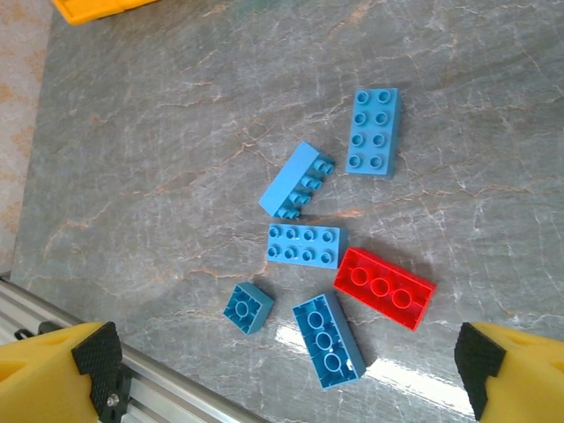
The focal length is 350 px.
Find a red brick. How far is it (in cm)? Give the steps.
Pixel: (383, 287)
Edge pixels: (340, 265), (426, 308)
Apparent span = sqrt((426 - 340)**2 + (308 - 265)**2) = 96 px
Actual span ~ 6.4 cm
Distance = focal length * actual span / apparent span = 350 * 6.4 / 96 = 23.3 cm
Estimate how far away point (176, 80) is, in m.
0.396
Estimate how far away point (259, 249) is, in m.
0.319
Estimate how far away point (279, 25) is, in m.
0.328
